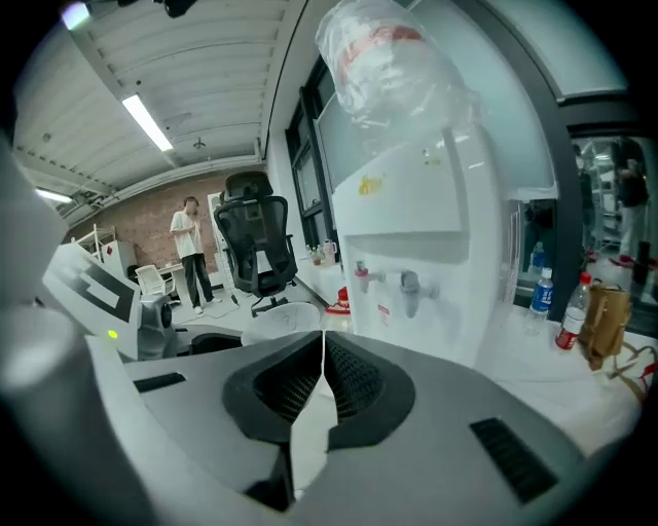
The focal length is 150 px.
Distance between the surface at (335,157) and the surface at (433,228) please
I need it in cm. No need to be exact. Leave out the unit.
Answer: 151
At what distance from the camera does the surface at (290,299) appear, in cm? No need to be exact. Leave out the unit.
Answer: 186
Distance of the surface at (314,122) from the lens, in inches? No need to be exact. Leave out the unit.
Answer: 55
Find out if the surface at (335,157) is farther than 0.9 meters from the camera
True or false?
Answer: True
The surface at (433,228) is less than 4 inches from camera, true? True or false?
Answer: False
